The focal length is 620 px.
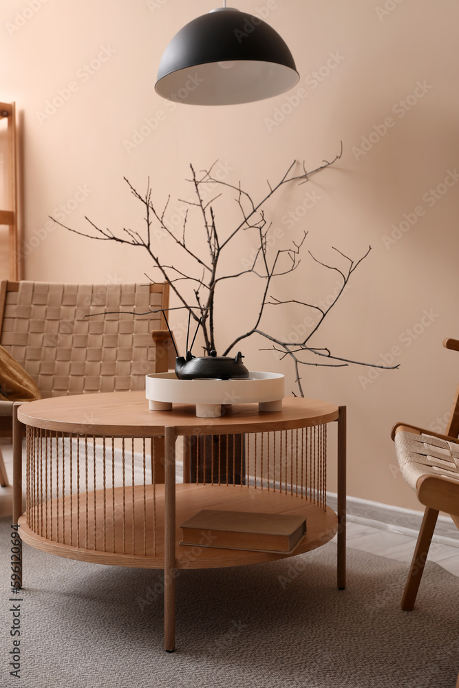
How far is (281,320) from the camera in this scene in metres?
2.59

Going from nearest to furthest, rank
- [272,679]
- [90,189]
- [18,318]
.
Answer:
[272,679] → [18,318] → [90,189]

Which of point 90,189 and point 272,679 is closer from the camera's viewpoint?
point 272,679

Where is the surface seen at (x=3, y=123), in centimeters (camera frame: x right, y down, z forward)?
(-143, -139, 393)

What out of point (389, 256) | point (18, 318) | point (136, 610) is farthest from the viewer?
point (18, 318)

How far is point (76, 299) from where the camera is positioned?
2.73m

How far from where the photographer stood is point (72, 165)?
11.7 feet

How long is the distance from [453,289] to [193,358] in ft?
3.16

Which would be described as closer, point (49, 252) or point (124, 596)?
point (124, 596)

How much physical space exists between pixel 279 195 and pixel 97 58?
5.16ft

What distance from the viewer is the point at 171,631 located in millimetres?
1339

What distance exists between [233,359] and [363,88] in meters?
1.27

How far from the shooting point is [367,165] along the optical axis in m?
2.28

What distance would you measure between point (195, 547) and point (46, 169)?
2950mm

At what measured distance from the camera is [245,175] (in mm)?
2705

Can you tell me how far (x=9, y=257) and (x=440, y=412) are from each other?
2.91 meters

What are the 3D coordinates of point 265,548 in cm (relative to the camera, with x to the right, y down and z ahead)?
(8, 45, 138)

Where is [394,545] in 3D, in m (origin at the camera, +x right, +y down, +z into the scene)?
(0.55, 0.67, 2.08)

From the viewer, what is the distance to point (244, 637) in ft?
4.63

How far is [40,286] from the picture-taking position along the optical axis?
2.78 meters

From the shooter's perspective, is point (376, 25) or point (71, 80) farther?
point (71, 80)

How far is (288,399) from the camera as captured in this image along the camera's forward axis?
1.83m

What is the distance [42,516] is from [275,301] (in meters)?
1.39
